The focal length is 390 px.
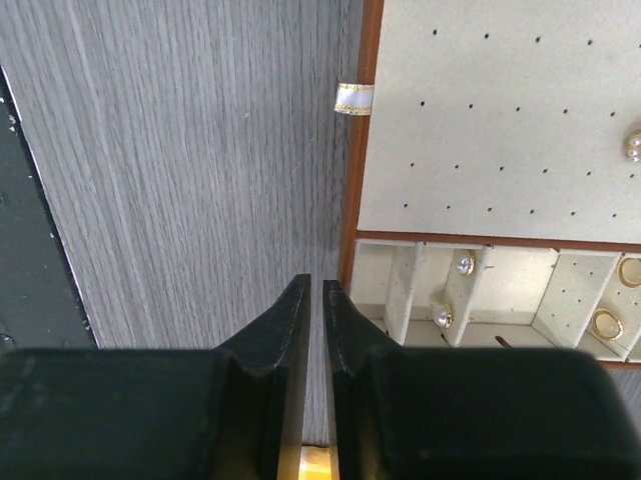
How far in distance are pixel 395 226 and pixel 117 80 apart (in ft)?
0.356

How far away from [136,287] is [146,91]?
8.8 centimetres

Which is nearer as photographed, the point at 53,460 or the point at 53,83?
the point at 53,460

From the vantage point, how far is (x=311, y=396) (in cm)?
21.5

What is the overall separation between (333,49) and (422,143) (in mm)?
44

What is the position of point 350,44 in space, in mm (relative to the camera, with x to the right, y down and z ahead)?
(9, -64, 129)

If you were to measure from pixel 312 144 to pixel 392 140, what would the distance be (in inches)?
1.40

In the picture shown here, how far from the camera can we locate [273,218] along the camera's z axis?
0.527 feet

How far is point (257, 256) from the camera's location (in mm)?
170

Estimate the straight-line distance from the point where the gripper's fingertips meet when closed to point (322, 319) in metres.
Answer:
0.043

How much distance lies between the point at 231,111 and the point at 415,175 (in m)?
0.068

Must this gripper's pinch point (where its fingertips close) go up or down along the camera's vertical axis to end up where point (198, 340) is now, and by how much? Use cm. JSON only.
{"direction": "down", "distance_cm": 3.2}

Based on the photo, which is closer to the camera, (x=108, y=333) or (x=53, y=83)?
(x=53, y=83)

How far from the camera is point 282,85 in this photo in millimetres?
135

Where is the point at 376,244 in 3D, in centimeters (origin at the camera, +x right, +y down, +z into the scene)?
(2.1, 0.2, 15.5)

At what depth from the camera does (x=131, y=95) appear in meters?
0.137

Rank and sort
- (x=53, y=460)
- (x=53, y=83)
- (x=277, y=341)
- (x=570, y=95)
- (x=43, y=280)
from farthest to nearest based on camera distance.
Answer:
1. (x=43, y=280)
2. (x=53, y=83)
3. (x=570, y=95)
4. (x=277, y=341)
5. (x=53, y=460)

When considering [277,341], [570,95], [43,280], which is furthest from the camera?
[43,280]

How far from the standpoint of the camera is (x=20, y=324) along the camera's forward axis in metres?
0.190

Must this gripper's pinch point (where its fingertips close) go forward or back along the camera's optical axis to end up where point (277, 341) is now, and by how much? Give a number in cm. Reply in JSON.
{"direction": "back", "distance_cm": 6.4}

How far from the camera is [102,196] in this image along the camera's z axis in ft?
0.513

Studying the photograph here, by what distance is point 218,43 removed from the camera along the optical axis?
0.129 m

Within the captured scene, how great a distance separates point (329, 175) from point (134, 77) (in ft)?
0.250

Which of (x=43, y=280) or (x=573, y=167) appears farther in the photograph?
(x=43, y=280)

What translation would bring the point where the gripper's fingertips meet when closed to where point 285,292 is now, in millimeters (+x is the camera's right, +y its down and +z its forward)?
(-9, -1, -25)

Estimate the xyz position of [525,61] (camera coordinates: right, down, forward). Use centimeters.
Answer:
(5.8, -5.1, 11.0)

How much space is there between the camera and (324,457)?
9.15 inches
